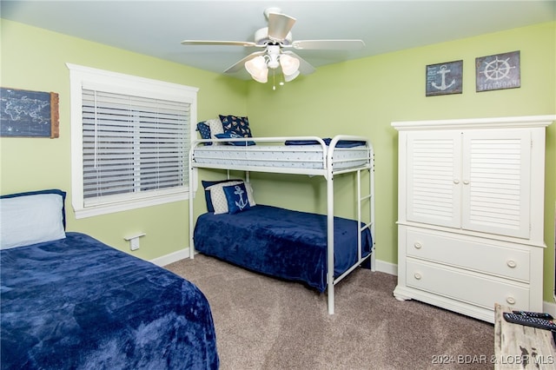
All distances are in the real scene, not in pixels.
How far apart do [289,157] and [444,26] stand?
161 cm

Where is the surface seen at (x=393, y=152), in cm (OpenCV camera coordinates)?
(117, -33, 308)

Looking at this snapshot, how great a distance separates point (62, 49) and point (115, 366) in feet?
8.48

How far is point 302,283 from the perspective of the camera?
2.92 meters

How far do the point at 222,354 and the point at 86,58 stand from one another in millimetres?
2707

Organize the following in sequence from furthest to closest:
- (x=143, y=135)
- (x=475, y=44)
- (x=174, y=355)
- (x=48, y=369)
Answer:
1. (x=143, y=135)
2. (x=475, y=44)
3. (x=174, y=355)
4. (x=48, y=369)

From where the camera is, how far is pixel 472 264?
230 centimetres

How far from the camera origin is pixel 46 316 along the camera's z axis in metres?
1.27

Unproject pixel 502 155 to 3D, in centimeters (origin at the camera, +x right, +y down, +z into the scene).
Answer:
(159, -21, 216)

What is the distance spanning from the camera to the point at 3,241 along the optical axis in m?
2.00

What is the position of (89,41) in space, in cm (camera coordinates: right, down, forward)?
(-169, -128, 272)

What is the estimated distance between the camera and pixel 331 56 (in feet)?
10.4

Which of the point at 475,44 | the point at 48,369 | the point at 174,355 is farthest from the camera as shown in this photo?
the point at 475,44

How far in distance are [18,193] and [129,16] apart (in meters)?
1.59

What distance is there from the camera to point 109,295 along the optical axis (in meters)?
1.45

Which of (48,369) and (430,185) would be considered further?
(430,185)

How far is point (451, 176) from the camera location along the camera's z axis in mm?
2375

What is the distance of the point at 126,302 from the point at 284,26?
5.43ft

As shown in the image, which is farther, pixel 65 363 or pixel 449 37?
pixel 449 37

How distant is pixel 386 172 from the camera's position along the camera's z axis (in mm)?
3152

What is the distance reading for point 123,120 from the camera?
304 cm

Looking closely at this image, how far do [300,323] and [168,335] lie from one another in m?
1.13

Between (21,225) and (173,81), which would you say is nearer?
(21,225)
